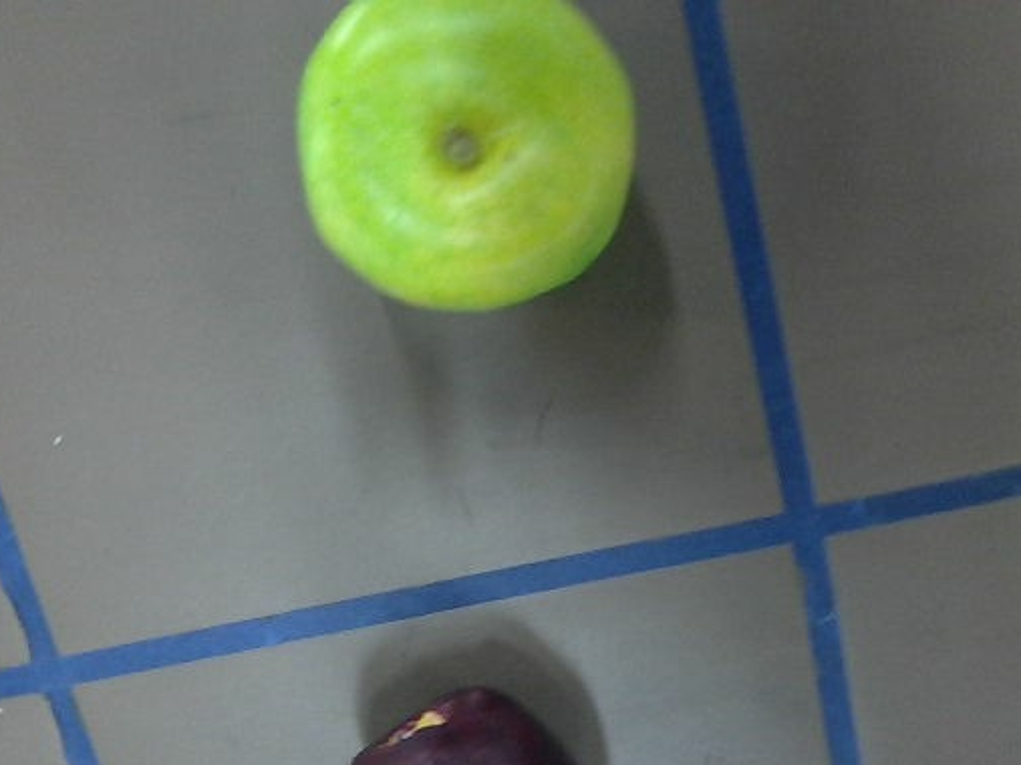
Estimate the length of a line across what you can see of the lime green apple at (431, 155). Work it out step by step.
Real span ≈ 7.3 cm
Edges: (301, 155), (633, 155)
Span in the image = 633 - 301 = 332 px
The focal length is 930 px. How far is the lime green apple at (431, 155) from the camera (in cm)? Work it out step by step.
Depth = focal length × real span / span in the image = 930 × 7.3 / 332 = 20.4 cm
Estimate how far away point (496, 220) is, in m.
0.20
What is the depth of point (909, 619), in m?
0.29
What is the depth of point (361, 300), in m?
0.27
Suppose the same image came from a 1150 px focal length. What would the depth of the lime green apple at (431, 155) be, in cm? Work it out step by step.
Depth = focal length × real span / span in the image = 1150 × 7.3 / 332 = 25.3 cm
